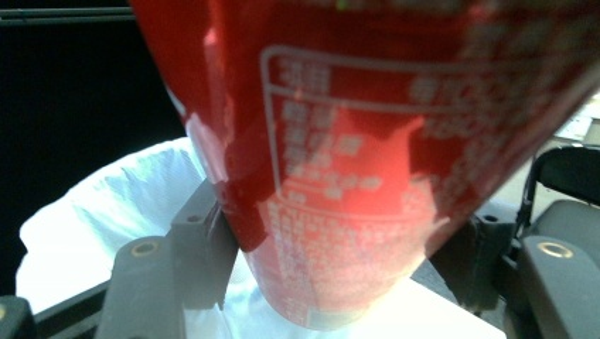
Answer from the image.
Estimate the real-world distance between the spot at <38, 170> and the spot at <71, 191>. Measured in 3D, the distance from the spot at <38, 170> to the spot at <71, 191> is 19.0 in.
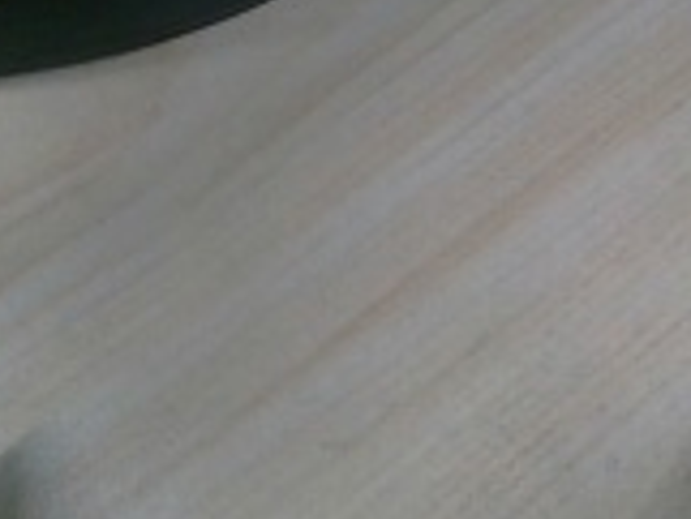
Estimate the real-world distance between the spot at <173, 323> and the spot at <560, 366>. Measured in 3D, the distance from the spot at <173, 323> to the spot at <560, 366> is 2.0 in.
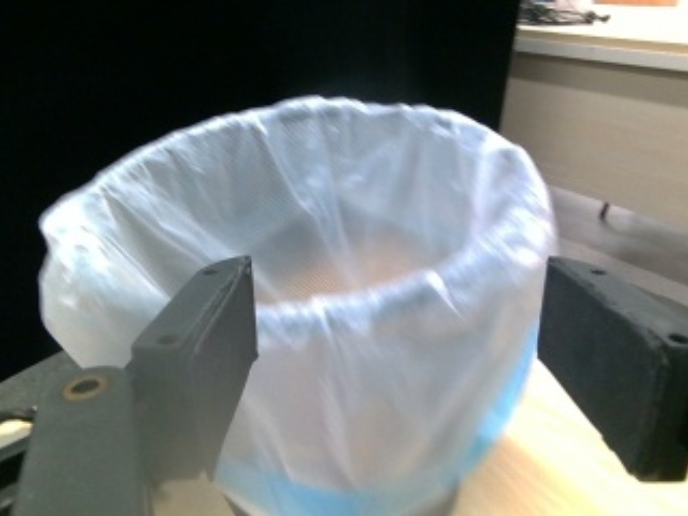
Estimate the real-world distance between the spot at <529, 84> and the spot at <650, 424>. Measured in 3D, the distance from the spot at <529, 84> to the spot at <650, 424> is 65.5 in.
